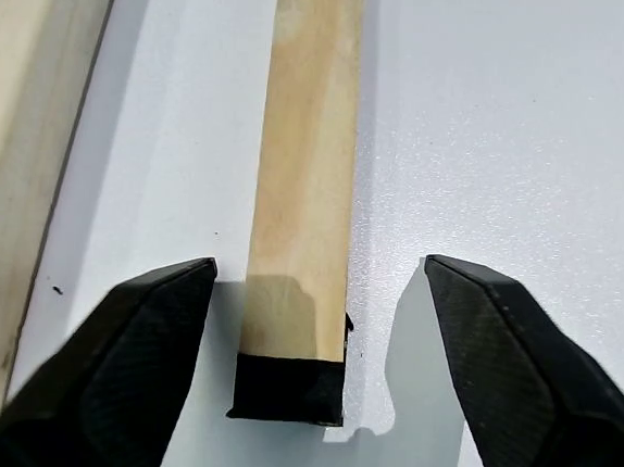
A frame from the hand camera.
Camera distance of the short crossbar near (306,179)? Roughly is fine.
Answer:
10 cm.
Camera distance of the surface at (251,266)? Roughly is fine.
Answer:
9 cm.
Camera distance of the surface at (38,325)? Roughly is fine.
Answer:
11 cm.
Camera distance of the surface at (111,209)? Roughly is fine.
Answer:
12 cm.
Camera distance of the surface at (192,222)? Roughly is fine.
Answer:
12 cm.
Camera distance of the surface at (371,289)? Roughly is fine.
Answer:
11 cm.
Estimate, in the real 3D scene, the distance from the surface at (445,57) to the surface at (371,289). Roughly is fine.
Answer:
9 cm.
